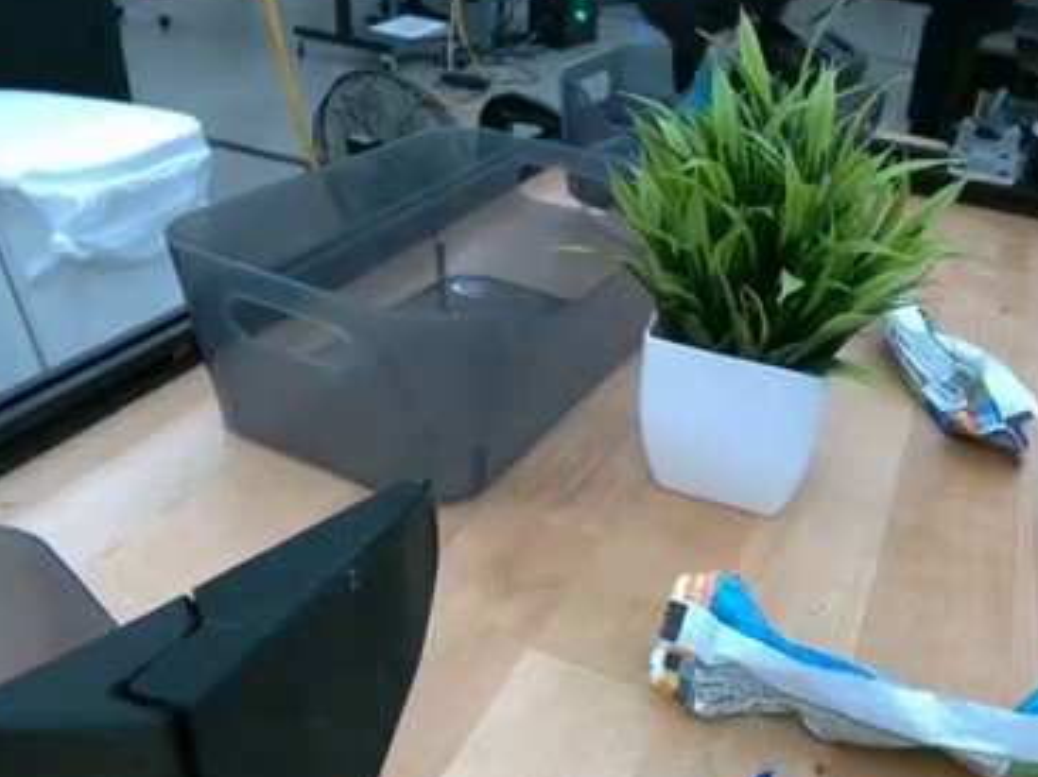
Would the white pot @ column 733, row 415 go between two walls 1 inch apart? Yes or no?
No

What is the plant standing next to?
The plant is next to a gray see-through bin with handle holes.

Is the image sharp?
No, it's somewhat soft and blurry.

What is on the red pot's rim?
The pot is white, not red.

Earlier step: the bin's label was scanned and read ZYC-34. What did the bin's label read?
The bin's label read ZYC-34.

